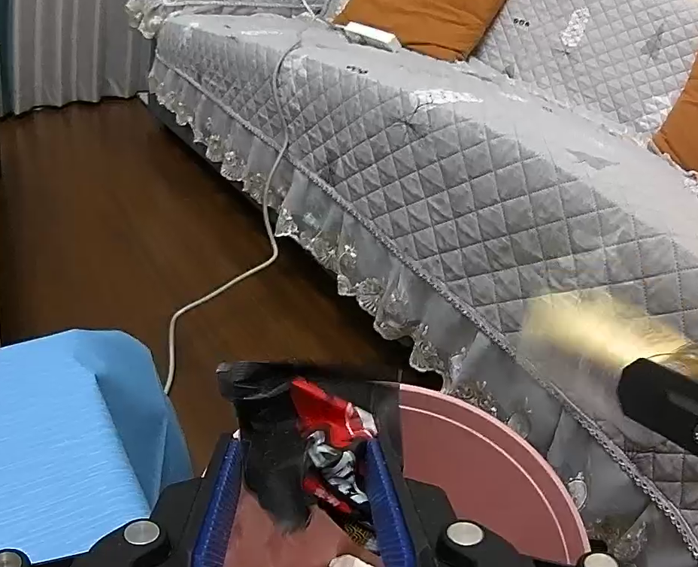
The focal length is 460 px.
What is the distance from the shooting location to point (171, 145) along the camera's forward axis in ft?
4.642

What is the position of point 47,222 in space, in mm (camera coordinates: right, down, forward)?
(-706, -161, 925)

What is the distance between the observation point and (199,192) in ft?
3.809

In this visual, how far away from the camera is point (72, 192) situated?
1.056 metres

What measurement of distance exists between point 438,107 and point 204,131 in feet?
2.414

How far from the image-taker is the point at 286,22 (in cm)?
127.3

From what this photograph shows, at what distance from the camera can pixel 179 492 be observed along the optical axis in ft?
0.284

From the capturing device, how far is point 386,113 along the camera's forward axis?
61.2 cm

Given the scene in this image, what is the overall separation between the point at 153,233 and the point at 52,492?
872 mm

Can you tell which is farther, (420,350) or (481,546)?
(420,350)

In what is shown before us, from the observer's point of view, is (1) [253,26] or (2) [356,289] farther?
(1) [253,26]

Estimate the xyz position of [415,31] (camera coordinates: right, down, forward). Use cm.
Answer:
(19.7, -70.3, 114.9)

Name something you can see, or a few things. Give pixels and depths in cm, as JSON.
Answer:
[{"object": "black-and-red snack wrapper", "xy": [306, 442], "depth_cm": 11.6}]

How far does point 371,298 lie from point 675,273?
455 millimetres

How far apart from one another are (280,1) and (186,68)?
0.614 meters

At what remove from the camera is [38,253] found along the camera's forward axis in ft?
2.704

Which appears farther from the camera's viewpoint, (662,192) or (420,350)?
(420,350)

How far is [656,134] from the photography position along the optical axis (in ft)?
2.576
